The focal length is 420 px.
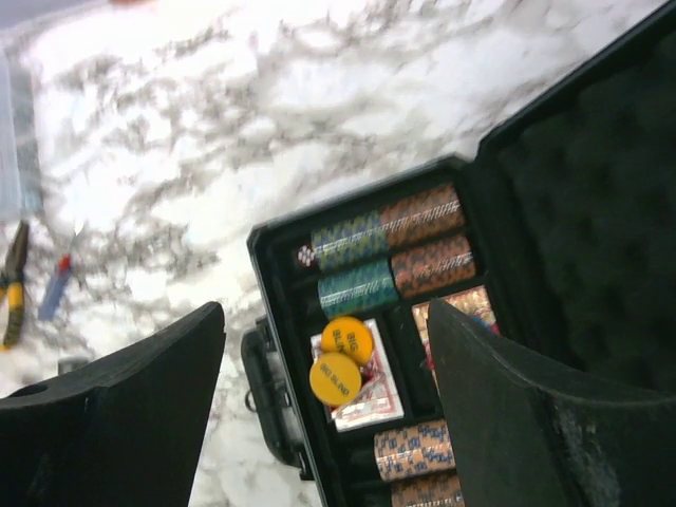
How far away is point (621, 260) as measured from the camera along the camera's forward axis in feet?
0.86

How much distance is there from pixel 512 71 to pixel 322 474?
40.8 centimetres

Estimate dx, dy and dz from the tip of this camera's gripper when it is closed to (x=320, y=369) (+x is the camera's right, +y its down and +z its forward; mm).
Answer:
(-13, 82, 225)

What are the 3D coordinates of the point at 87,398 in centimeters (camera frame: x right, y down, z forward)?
(-4.3, 2.4, 6.9)

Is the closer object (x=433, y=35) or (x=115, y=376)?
(x=115, y=376)

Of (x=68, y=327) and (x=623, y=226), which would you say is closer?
(x=623, y=226)

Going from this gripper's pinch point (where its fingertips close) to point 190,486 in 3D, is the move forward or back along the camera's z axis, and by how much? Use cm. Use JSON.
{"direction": "back", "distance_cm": 3.8}

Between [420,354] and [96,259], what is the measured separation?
395 millimetres

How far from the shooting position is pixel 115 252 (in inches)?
19.22

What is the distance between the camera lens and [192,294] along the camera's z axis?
0.46m

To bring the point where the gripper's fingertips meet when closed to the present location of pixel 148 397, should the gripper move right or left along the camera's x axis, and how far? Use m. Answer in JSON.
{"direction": "left", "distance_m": 0.036}

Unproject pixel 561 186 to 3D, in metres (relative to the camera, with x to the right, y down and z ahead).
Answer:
(0.155, -0.049, 0.289)

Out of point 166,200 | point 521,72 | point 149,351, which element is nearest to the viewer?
point 149,351

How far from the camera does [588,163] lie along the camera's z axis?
26.8 cm

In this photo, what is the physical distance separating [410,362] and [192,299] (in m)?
0.25

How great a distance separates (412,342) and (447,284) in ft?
0.22

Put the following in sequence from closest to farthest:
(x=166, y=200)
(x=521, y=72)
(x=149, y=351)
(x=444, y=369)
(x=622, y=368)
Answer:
(x=149, y=351), (x=444, y=369), (x=622, y=368), (x=521, y=72), (x=166, y=200)

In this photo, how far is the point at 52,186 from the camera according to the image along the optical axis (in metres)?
0.52

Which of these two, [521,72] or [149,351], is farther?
[521,72]

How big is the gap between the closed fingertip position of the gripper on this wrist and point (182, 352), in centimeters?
5.5

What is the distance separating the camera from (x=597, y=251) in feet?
0.91

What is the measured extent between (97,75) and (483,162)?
1.554 feet

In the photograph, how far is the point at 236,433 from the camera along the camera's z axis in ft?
1.45

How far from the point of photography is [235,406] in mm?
442

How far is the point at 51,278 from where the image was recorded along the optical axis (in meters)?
0.50

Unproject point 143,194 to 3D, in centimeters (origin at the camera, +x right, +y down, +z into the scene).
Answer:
(-23.2, -7.2, 48.1)

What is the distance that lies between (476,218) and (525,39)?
0.603 feet
